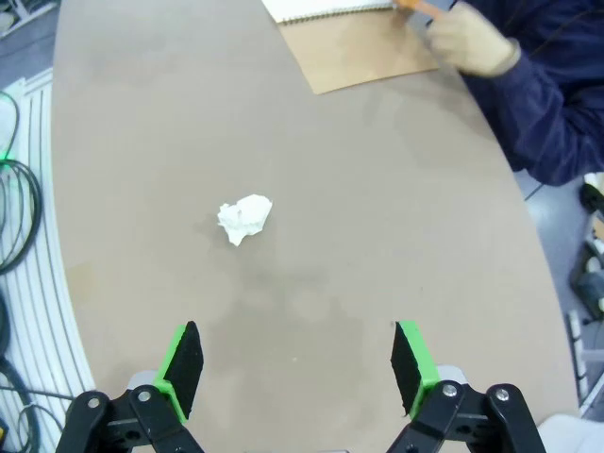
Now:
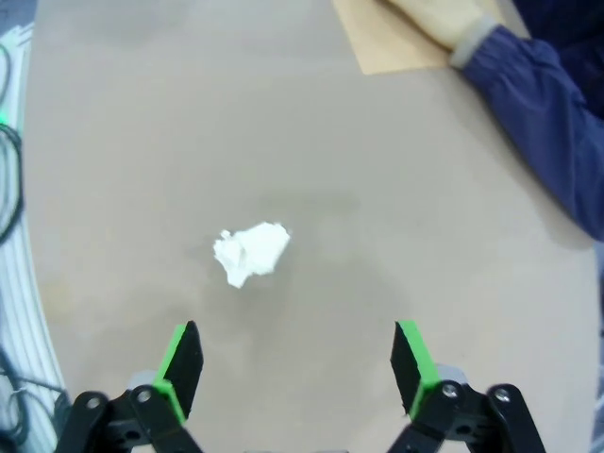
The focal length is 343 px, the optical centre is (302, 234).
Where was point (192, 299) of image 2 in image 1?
[201, 261]
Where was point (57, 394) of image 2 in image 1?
[67, 402]
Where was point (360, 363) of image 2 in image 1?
[340, 299]
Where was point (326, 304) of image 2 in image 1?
[306, 253]
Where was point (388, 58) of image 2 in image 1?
[331, 78]
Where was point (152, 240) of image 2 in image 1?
[167, 219]
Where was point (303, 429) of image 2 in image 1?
[302, 366]
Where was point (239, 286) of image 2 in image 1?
[237, 244]
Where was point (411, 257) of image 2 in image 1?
[366, 212]
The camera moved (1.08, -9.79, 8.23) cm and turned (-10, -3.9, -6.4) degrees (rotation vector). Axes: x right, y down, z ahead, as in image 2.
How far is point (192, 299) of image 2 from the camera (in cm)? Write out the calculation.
In image 1: (201, 261)
Lens distortion: small
With the camera's turn undone = (201, 261) rotated by (10, 3.9, 6.4) degrees = (227, 191)
Disparity in y = 191 - 299 = -108 px
Pixels from centre = 191 - 234 = -43 px
Depth = (focal length · move down - pixels from centre · move ahead) / disparity = (343 · (-9.79) - (-43) · 8.23) / (-108) = (-3357.97 - (-353.89)) / (-108) = -3004.08 / (-108) = 27.8 cm
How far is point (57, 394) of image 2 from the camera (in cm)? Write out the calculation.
In image 1: (67, 402)
Lens distortion: too large to triangulate
Depth by eye ≈ 39.5 cm
